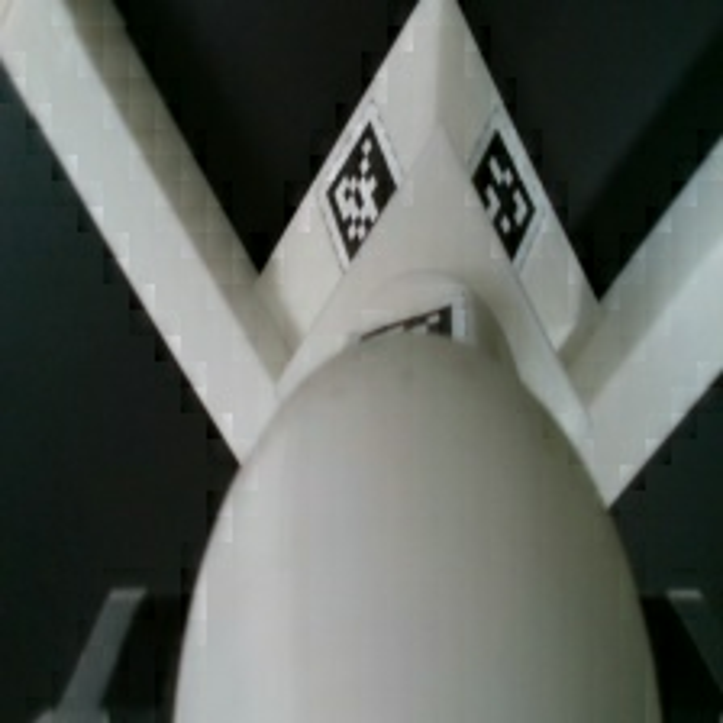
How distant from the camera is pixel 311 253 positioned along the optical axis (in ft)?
0.582

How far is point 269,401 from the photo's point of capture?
17.0 centimetres

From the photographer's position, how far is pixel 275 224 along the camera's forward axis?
189 mm

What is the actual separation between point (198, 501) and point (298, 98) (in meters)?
0.103

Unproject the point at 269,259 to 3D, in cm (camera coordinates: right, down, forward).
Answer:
(-3.5, -1.9, 18.4)

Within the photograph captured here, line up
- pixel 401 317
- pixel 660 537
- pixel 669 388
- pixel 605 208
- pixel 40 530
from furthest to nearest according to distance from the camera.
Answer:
pixel 40 530 > pixel 660 537 > pixel 605 208 > pixel 669 388 > pixel 401 317

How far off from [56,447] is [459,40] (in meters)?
0.184

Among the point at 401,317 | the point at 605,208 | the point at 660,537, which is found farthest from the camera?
the point at 660,537

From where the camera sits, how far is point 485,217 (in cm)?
11.9

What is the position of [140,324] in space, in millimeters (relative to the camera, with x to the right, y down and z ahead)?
(-89, -7, 201)

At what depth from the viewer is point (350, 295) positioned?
4.92 inches

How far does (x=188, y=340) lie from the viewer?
168mm

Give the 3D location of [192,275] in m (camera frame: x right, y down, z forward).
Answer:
(-0.056, -0.014, 0.164)

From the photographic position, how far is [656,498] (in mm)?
196

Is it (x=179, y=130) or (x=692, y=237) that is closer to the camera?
(x=692, y=237)

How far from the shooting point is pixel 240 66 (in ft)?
0.590

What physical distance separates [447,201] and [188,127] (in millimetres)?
110

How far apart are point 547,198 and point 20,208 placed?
0.637 ft

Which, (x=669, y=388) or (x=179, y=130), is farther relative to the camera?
(x=179, y=130)

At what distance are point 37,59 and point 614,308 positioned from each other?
0.621 feet

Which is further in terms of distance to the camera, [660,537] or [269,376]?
[660,537]

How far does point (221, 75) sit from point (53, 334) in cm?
9.2

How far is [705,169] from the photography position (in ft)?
0.555
